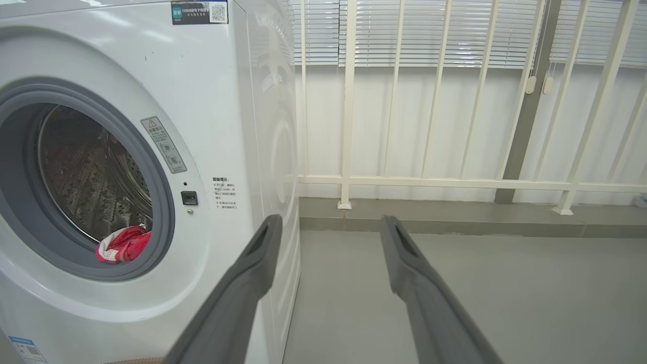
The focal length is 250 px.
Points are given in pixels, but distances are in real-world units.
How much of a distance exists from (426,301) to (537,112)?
5.594 feet

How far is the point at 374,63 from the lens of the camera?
4.059 feet

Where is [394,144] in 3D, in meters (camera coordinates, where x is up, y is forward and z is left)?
(0.342, 1.383, -0.375)

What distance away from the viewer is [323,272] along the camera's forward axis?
1.017 m

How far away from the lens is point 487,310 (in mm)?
818

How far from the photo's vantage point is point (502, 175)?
1389 mm

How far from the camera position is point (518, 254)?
1.127 metres

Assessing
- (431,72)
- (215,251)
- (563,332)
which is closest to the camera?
(215,251)

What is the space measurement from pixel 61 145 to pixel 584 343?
1.493 meters

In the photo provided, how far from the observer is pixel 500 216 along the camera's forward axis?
1345mm

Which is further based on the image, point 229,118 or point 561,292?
point 561,292

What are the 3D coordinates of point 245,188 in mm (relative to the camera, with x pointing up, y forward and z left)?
(25, 356, 116)

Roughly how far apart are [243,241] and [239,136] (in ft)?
0.523

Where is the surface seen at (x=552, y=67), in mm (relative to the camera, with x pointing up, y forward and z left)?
(691, 1190, -1120)

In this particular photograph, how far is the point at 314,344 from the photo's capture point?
0.702 m

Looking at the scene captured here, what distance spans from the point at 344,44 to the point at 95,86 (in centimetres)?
115.3

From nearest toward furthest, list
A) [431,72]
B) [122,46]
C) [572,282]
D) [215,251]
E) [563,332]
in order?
1. [122,46]
2. [215,251]
3. [563,332]
4. [572,282]
5. [431,72]

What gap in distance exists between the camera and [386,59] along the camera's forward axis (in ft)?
4.023

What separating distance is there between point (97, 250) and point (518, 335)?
3.554 feet

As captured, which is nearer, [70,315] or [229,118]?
[229,118]

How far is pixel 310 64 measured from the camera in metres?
1.258

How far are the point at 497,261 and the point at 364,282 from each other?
60.9 centimetres

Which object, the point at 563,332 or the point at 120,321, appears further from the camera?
the point at 563,332
